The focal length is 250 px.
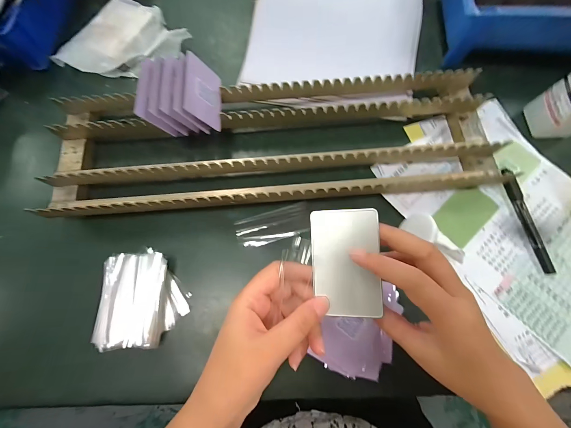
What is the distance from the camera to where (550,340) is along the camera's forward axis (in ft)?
0.903

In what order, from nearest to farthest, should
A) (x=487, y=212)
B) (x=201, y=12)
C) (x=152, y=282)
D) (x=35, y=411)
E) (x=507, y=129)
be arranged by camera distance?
1. (x=152, y=282)
2. (x=487, y=212)
3. (x=507, y=129)
4. (x=201, y=12)
5. (x=35, y=411)

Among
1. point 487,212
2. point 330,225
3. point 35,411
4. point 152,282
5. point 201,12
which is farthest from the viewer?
point 35,411

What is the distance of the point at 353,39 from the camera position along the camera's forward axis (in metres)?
0.401

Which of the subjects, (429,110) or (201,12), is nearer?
(429,110)

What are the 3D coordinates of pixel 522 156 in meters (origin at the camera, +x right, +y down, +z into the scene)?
(0.326, -0.080, 0.341)

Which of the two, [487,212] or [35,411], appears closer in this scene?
[487,212]

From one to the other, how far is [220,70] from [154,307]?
1.652 ft

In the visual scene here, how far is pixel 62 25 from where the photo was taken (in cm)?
41.3

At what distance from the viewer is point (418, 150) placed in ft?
0.990

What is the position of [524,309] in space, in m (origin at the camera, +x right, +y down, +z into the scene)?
(0.275, 0.110, 0.286)

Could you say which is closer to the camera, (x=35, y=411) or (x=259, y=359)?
(x=259, y=359)

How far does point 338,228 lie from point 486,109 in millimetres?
344

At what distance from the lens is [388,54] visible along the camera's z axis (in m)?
0.393

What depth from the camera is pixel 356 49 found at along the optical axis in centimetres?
40.4

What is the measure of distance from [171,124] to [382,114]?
0.268 meters

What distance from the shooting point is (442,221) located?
318mm

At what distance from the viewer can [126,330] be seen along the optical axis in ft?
0.887

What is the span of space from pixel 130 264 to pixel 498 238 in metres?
0.451

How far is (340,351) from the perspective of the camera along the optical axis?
266 millimetres

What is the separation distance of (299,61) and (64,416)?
1.351 m

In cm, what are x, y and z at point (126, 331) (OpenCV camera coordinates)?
(-17.4, 12.8, 27.0)
